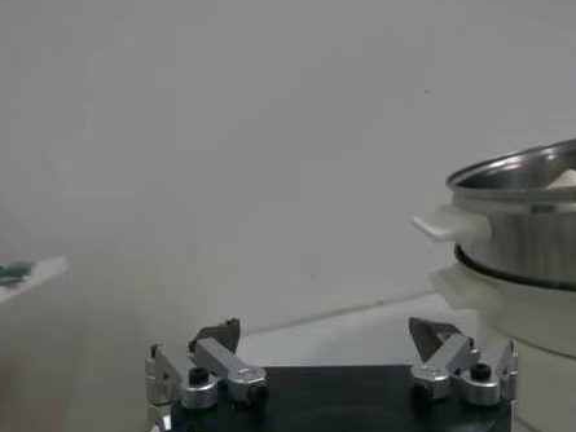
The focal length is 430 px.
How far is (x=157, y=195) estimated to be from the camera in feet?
2.296

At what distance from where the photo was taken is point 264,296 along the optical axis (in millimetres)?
723

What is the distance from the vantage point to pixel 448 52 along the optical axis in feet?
2.125

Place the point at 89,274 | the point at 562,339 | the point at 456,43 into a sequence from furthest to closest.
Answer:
the point at 89,274 → the point at 456,43 → the point at 562,339

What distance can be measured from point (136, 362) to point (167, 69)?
49.9 cm

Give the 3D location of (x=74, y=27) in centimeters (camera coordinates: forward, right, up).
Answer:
(66.1, -32.4, 28.5)

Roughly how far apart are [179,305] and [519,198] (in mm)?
582

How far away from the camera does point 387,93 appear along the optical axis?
2.170ft

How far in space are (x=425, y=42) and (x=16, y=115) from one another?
25.55 inches

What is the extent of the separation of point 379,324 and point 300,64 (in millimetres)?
417

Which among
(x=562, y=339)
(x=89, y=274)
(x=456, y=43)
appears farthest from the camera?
(x=89, y=274)

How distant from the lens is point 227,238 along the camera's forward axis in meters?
0.708

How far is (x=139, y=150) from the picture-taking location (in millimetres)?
688

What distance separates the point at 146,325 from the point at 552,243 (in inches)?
25.36

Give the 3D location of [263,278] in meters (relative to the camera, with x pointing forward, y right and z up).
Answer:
(0.718, -0.041, -0.106)

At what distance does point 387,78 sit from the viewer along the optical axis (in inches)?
25.88

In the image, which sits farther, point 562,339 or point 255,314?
point 255,314

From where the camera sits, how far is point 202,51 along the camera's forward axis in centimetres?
66.0

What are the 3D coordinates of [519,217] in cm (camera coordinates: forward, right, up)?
(30.3, 16.9, -0.1)

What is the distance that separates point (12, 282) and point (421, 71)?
62.1cm

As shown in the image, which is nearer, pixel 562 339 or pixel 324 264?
pixel 562 339

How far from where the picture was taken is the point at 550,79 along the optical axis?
0.649m
